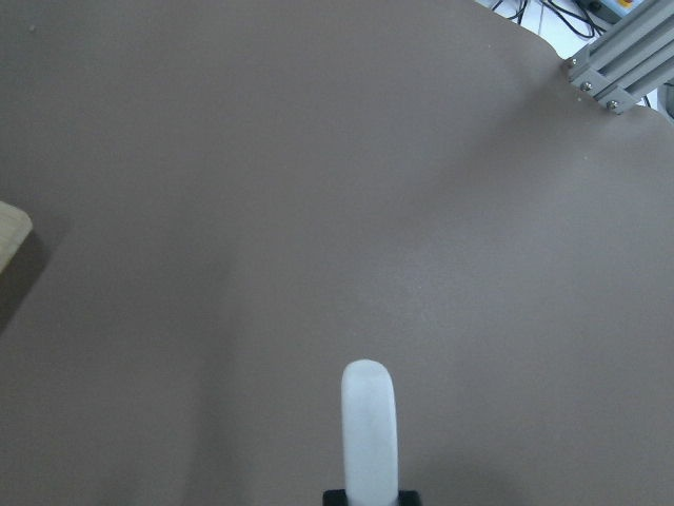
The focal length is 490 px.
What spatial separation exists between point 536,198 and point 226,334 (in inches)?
10.40

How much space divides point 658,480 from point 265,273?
309 mm

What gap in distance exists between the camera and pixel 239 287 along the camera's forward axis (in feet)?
0.877

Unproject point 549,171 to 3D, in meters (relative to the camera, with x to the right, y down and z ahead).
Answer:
(0.174, -0.069, 0.402)

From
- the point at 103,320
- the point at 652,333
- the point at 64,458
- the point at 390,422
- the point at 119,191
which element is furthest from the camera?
the point at 652,333

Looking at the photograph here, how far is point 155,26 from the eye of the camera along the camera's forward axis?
0.302 meters

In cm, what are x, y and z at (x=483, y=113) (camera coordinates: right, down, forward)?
(11.8, -11.5, 39.4)

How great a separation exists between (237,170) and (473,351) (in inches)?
7.30

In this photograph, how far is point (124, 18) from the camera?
0.296 m

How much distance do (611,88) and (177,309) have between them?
418 mm

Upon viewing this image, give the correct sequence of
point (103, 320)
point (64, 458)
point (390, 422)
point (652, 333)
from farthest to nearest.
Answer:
1. point (652, 333)
2. point (103, 320)
3. point (64, 458)
4. point (390, 422)

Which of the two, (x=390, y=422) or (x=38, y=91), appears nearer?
(x=390, y=422)

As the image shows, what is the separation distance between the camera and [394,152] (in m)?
0.343

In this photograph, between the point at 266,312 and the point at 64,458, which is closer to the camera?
the point at 64,458

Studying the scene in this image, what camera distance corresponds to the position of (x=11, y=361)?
8.49 inches

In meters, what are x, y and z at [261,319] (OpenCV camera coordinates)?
(-0.041, 0.035, 0.266)

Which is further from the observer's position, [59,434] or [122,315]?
[122,315]

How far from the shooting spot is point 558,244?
0.377 metres

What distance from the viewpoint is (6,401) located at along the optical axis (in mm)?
210

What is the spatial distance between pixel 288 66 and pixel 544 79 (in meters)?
0.248

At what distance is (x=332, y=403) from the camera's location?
266 millimetres

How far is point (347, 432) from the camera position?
0.478ft
